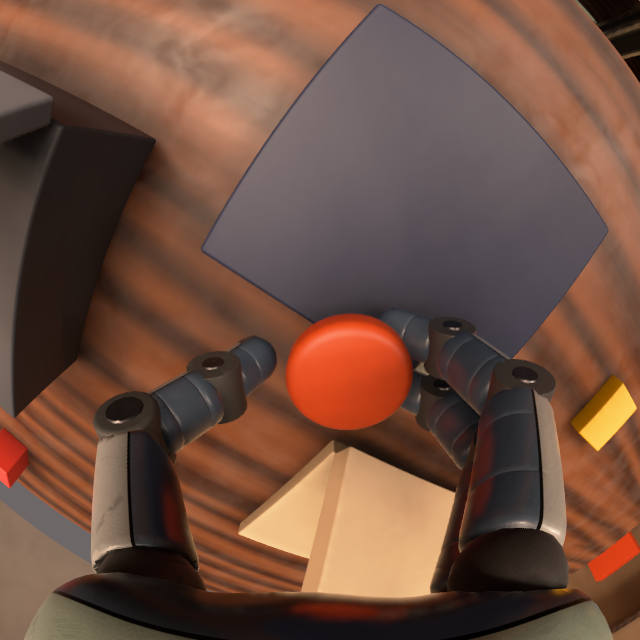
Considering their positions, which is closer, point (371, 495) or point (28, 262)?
point (28, 262)

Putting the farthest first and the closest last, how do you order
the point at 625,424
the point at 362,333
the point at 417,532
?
the point at 625,424 > the point at 417,532 > the point at 362,333

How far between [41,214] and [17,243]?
0.018m

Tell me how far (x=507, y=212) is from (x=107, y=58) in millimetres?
238

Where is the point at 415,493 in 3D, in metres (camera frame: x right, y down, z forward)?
(0.068, 0.124, 0.205)

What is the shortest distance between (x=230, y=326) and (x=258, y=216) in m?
0.099

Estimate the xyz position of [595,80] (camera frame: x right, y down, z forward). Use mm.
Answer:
(184, -160, 121)

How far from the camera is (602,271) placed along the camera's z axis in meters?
0.174

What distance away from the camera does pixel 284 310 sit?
0.629 feet

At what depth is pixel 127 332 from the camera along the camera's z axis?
200 mm

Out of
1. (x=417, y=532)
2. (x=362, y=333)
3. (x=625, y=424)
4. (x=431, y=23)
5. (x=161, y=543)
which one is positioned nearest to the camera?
(x=161, y=543)

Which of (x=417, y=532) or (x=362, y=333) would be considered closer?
(x=362, y=333)

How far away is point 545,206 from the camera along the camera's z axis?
0.106 m

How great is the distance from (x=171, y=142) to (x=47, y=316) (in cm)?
12.1

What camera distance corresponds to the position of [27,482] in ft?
1.009

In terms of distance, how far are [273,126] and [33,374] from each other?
0.674 ft

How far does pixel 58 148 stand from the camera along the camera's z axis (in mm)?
84

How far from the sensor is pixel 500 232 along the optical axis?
112mm

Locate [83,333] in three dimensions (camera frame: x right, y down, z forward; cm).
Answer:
(-17.7, 1.0, 20.2)

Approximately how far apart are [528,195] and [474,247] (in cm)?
3.3

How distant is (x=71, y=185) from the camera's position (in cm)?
10.6

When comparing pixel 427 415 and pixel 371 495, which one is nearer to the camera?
pixel 427 415

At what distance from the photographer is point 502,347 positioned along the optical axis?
0.132 m
